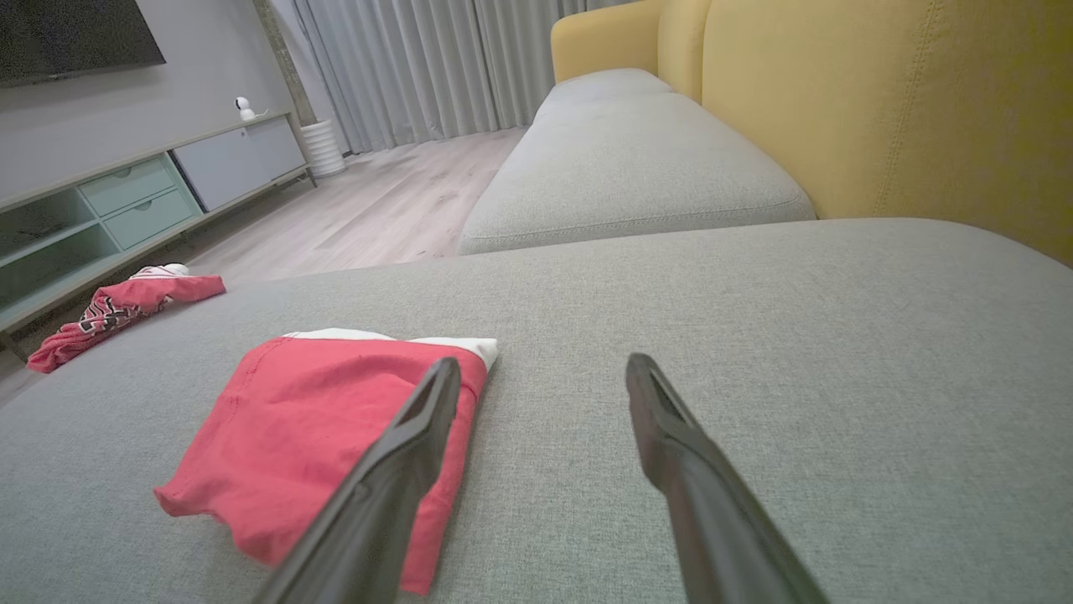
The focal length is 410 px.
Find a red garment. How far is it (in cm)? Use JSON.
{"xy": [136, 299], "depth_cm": 50.7}
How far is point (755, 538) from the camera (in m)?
0.060
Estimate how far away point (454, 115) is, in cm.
351.4
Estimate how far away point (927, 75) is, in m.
0.419
